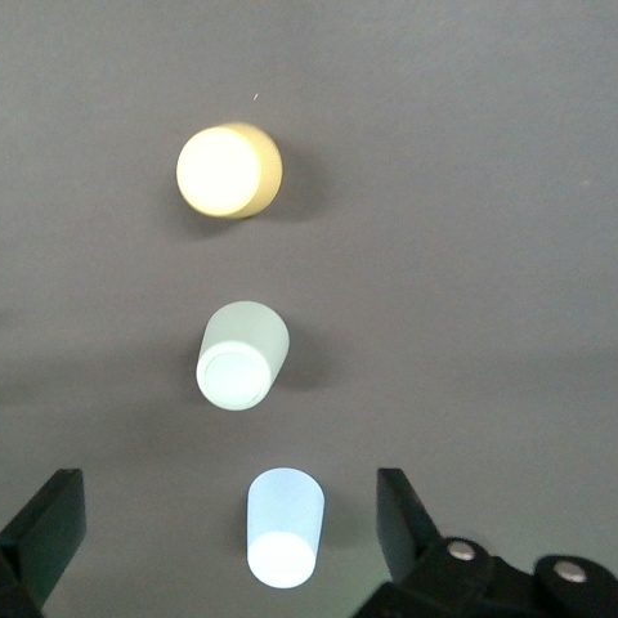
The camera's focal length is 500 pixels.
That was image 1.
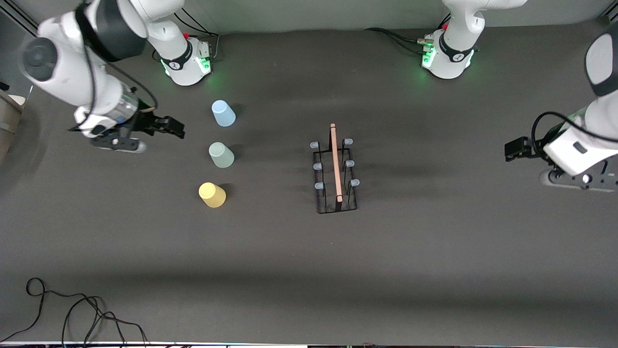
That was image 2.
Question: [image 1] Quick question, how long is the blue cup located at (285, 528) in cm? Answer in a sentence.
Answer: It measures roughly 10.7 centimeters.

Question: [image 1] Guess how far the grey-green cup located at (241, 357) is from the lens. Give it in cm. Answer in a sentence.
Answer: I'd say 36.6 centimeters.

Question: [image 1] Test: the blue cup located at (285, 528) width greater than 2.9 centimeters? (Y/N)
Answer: Y.

